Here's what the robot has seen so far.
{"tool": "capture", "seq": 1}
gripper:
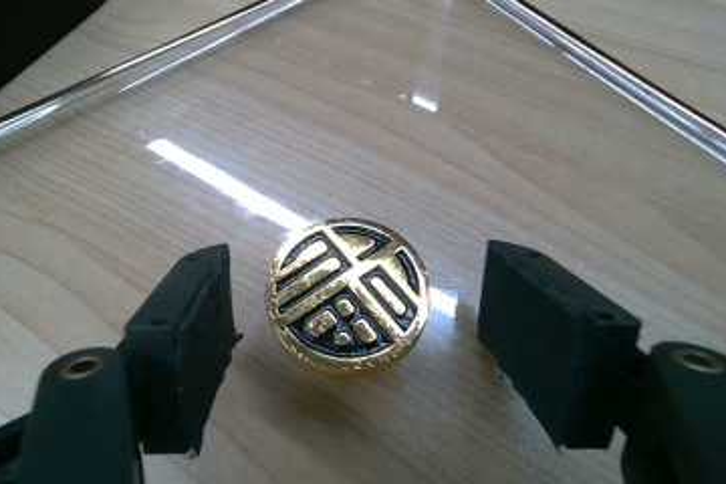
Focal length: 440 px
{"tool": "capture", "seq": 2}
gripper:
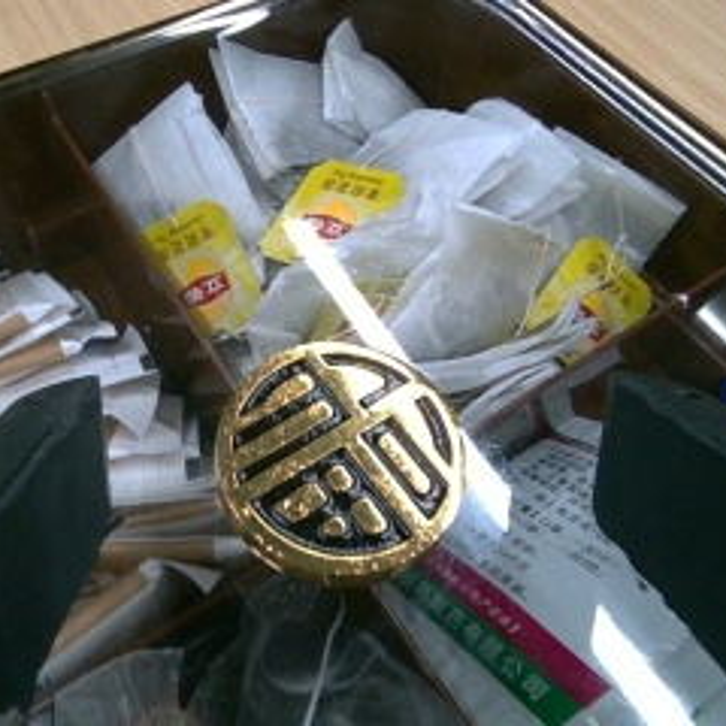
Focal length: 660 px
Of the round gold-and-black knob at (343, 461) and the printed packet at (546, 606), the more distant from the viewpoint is the printed packet.
